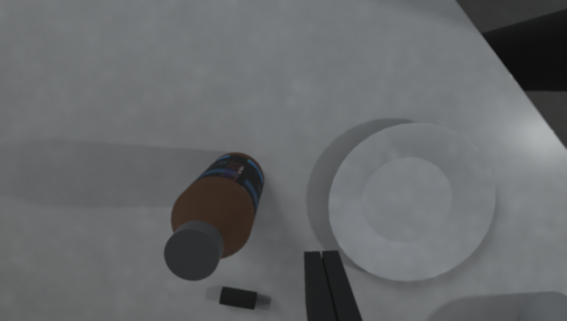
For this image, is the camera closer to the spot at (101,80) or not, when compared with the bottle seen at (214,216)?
no
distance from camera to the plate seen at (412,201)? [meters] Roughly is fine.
0.35m
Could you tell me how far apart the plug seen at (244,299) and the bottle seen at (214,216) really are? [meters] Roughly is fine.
0.19m
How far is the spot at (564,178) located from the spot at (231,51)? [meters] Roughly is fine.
0.34m
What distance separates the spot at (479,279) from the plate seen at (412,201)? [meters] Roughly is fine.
0.11m
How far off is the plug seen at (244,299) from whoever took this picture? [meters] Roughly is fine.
0.36m
